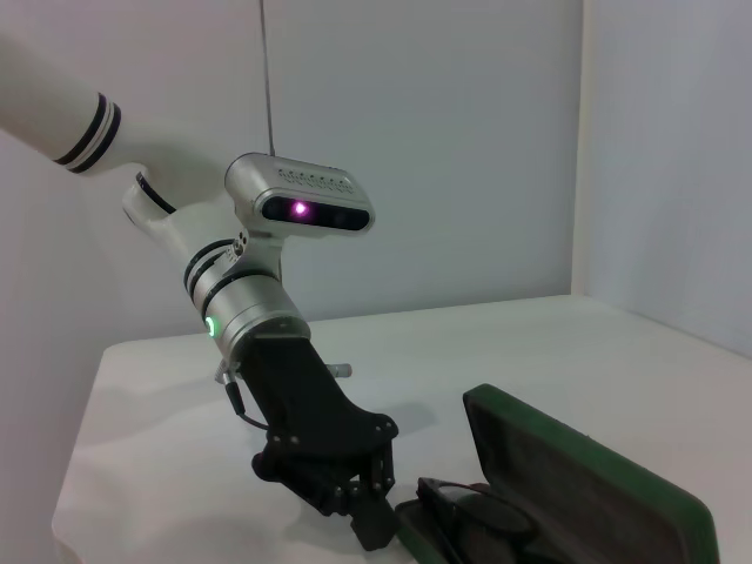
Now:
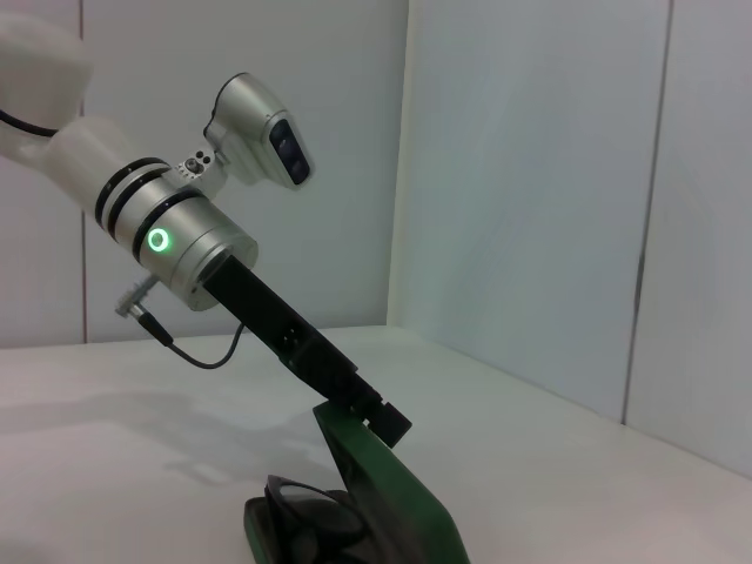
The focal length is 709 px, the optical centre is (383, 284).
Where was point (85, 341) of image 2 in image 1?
hidden
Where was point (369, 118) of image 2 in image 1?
[547, 79]
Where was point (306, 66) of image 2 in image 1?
[479, 33]
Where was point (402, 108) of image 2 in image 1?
[583, 64]
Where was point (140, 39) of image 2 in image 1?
[319, 27]
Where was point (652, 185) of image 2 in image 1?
out of view
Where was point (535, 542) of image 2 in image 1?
out of view
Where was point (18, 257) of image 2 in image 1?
hidden
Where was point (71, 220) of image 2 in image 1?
hidden
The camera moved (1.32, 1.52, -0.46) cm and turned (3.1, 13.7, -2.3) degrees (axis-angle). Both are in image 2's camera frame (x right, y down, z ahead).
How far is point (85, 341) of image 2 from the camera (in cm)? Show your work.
In image 1: hidden, so can't triangulate
Depth ≈ 79.1 cm
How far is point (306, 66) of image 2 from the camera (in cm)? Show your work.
In image 1: (479, 33)
Lens distortion: small
Without the rotation = (479, 33) rotated by (-3.1, -13.7, 2.3) degrees = (317, 77)
Shift in x = 317 − 306 = 11 px
Pixels from centre = 317 − 383 = -66 px
Depth = (focal length × move right − pixels from centre × move ahead) / shift = (709 × 1.32 − (-66) × (-0.46)) / 11 = (935.88 − 30.36) / 11 = 905.52 / 11 = 82.3 cm
